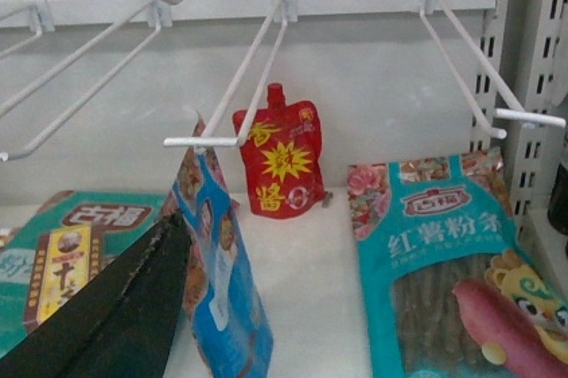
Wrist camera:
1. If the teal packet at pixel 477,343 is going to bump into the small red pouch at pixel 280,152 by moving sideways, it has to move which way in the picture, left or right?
left
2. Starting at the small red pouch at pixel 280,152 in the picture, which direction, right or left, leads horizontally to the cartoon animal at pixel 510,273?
right
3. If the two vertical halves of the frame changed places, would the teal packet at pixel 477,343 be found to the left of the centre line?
yes
